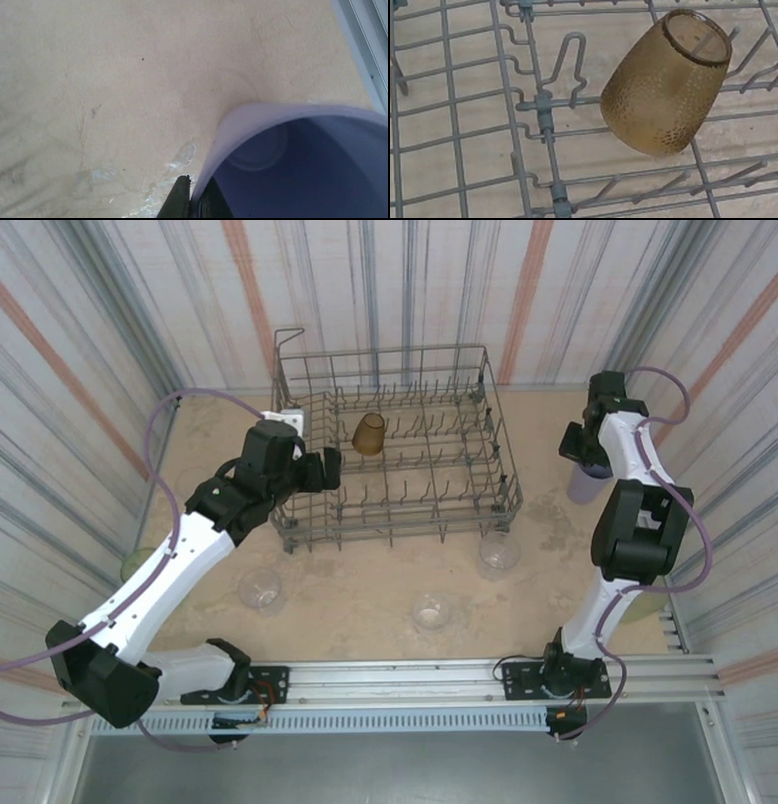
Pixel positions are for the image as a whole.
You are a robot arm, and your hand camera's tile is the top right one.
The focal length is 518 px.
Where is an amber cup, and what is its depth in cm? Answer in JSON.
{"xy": [664, 82], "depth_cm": 32.2}
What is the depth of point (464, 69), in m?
0.426
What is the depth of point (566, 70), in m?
0.449
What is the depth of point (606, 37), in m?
0.475
